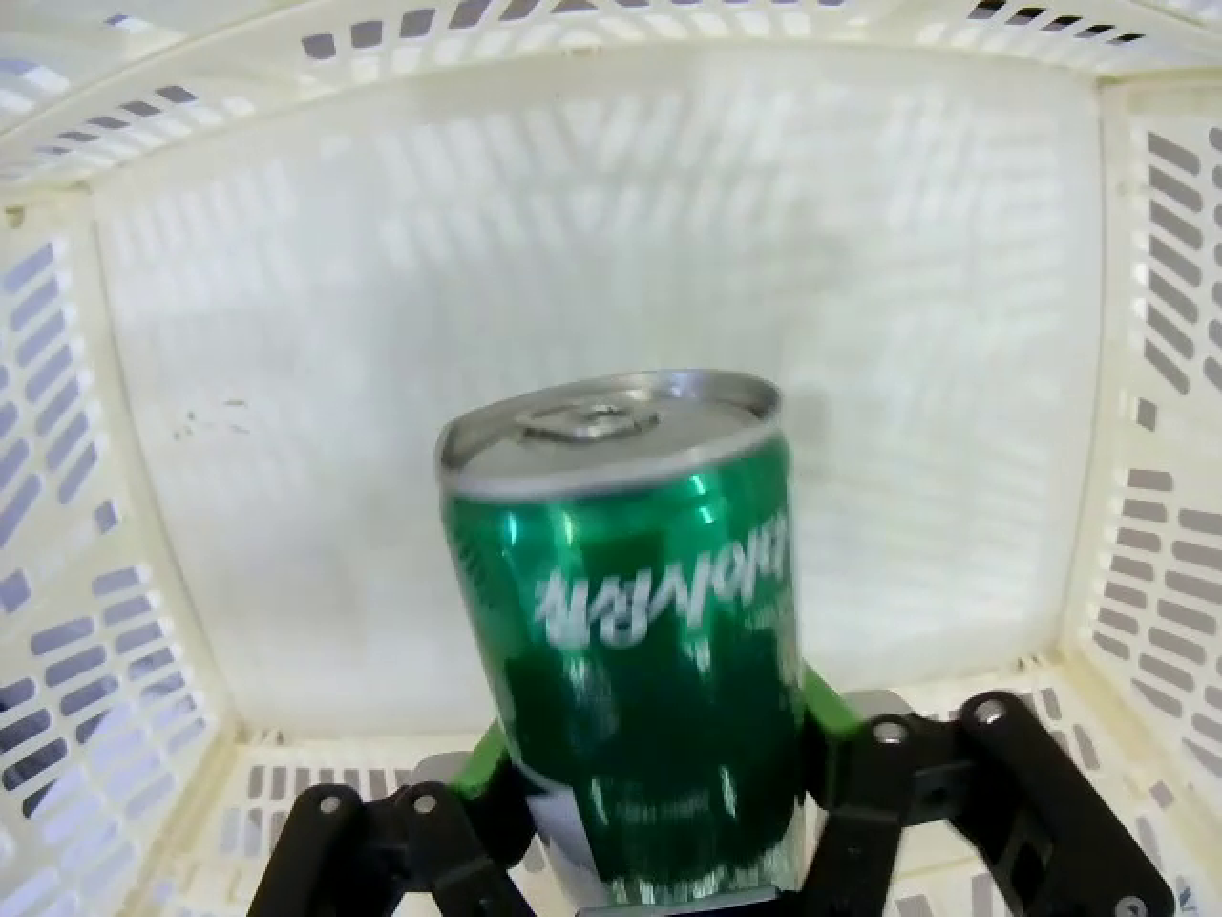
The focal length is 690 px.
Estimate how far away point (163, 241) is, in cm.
19.0
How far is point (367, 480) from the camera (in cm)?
22.2
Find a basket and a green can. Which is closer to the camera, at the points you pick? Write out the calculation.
Basket: pixel (308, 230), depth: about 19.1 cm
Green can: pixel (617, 507), depth: about 8.7 cm
Depths: 8.7 < 19.1
Closer: green can
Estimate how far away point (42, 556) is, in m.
0.164
